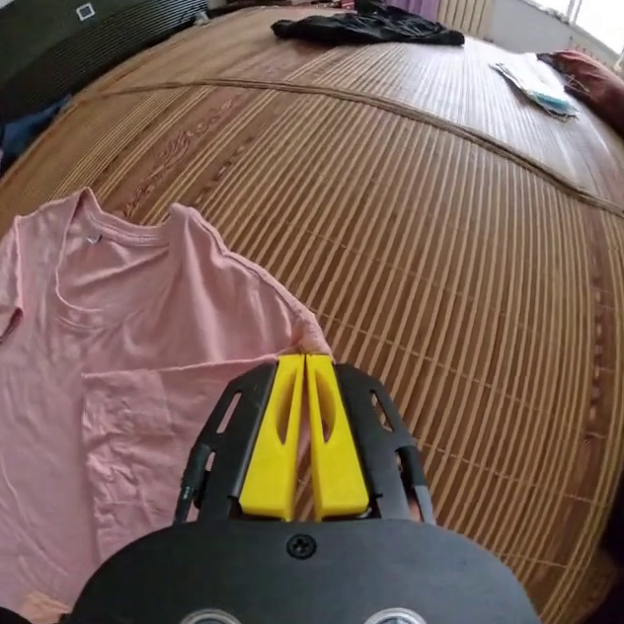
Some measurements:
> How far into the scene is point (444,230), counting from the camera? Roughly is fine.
About 11 inches from the camera.
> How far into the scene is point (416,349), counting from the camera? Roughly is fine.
About 9 inches from the camera.
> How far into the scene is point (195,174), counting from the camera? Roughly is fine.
About 13 inches from the camera.
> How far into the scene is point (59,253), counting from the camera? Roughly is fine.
About 11 inches from the camera.
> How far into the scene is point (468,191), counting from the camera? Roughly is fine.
About 12 inches from the camera.
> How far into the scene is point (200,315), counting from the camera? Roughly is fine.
About 9 inches from the camera.
